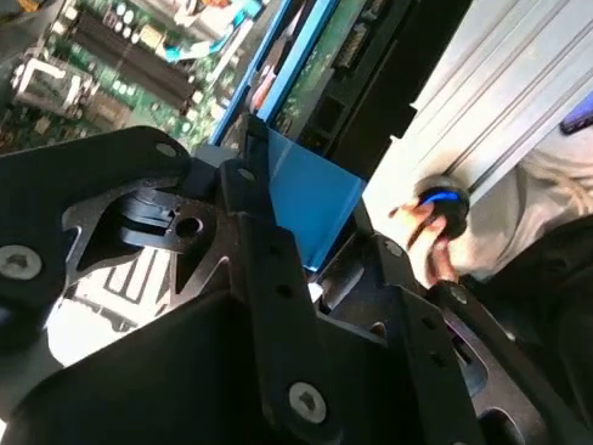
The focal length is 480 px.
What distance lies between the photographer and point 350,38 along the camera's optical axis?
0.437 ft

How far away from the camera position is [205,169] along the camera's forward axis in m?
0.120

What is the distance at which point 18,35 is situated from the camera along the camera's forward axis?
44.9cm

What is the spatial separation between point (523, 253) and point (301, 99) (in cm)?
81.3

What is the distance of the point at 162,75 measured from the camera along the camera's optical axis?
477mm

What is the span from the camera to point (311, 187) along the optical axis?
0.442 ft

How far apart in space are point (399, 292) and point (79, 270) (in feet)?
0.221

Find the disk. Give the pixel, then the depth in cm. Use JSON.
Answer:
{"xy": [342, 49], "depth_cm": 13.5}

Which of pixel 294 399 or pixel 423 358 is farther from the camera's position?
pixel 423 358

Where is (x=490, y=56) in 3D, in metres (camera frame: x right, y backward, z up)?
(0.197, -0.499, 0.170)

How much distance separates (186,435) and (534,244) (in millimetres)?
890

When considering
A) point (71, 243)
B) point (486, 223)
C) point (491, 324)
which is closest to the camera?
point (71, 243)

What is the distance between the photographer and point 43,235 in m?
0.071

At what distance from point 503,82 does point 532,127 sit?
67 mm

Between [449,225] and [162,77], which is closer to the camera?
[162,77]

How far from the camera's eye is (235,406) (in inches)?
2.67

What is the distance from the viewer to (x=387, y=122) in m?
0.135

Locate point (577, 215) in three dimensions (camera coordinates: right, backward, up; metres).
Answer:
(0.464, -0.826, 0.012)
